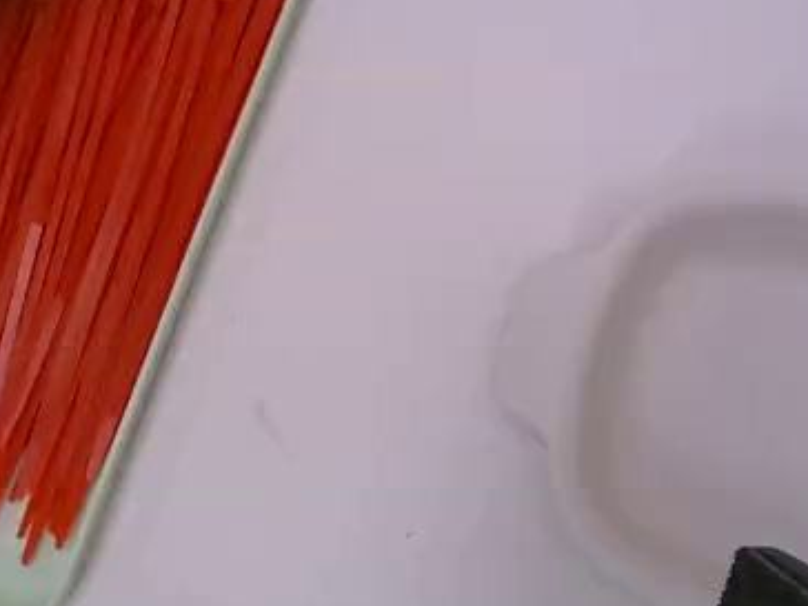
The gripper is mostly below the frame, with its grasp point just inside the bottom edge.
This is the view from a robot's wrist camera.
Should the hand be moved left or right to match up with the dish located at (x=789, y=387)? right
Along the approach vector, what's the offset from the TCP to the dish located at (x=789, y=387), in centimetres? 18.8cm
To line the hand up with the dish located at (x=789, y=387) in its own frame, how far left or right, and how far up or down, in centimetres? right 16.9cm; down 9.2cm
